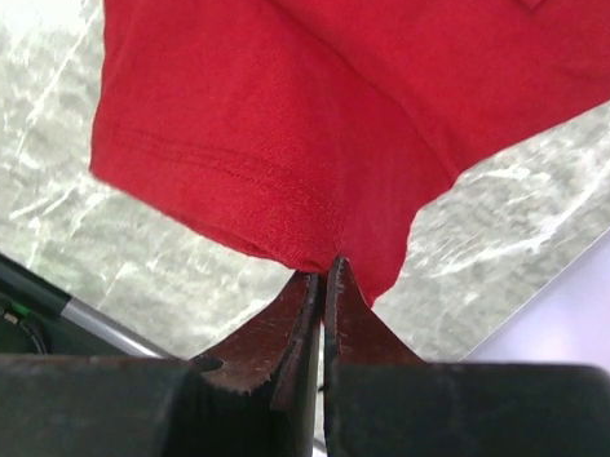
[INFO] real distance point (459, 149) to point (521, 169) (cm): 4.5
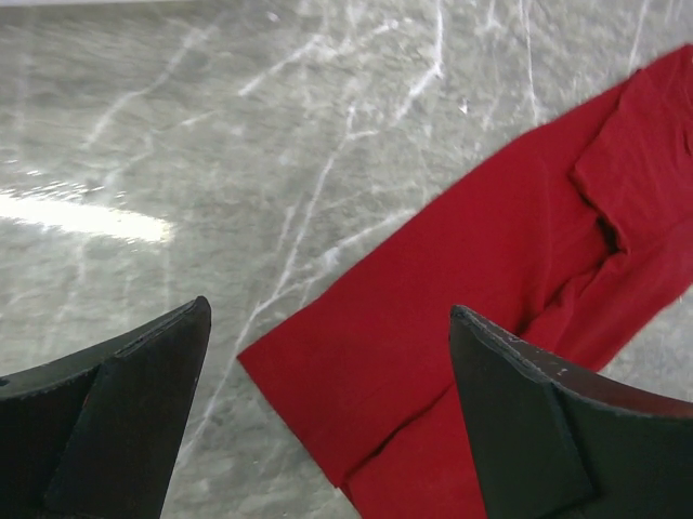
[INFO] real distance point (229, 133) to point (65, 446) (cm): 24.7
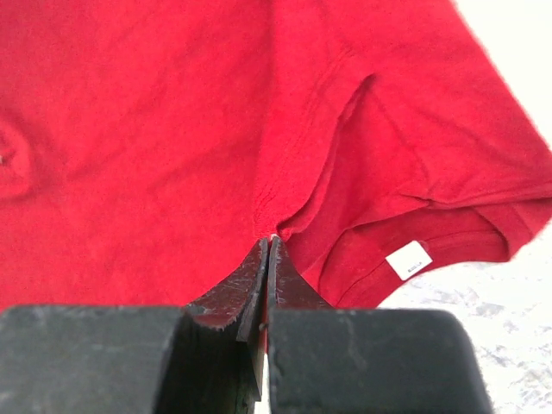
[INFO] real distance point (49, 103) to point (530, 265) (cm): 40.5
